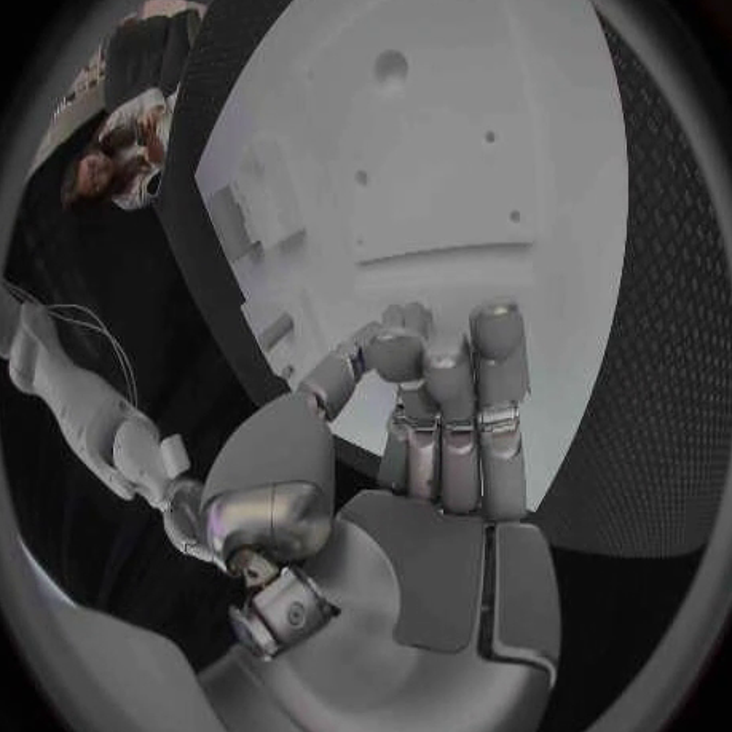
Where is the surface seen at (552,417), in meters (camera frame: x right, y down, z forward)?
(0.138, 0.030, 0.125)

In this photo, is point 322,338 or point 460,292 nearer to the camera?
point 460,292

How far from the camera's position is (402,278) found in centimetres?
13.8

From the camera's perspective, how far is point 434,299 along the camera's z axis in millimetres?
130

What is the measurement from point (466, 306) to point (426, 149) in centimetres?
7.3

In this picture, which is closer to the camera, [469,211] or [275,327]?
[469,211]

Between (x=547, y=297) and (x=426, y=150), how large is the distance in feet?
0.289

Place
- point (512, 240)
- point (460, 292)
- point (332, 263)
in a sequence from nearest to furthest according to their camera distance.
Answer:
1. point (512, 240)
2. point (460, 292)
3. point (332, 263)

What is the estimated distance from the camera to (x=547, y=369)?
4.37 inches

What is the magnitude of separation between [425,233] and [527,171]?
2.33 inches

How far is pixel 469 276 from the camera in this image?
11.2cm

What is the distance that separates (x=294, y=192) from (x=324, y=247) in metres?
0.044

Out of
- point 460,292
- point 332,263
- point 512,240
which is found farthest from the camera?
point 332,263

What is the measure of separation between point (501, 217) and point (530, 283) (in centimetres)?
3.4

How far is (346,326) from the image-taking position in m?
0.191

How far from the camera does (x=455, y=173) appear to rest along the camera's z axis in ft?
0.274

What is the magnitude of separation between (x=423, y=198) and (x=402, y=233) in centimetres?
2.1

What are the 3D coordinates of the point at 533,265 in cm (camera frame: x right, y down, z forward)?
(8.7, -4.2, 8.9)

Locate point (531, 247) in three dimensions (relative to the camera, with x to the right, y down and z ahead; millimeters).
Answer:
(84, -48, 86)

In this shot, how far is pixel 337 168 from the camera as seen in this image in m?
0.115

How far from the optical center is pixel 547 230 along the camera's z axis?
0.076 m

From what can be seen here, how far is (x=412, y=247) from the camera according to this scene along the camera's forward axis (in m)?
0.118

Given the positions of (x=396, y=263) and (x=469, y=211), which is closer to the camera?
(x=469, y=211)
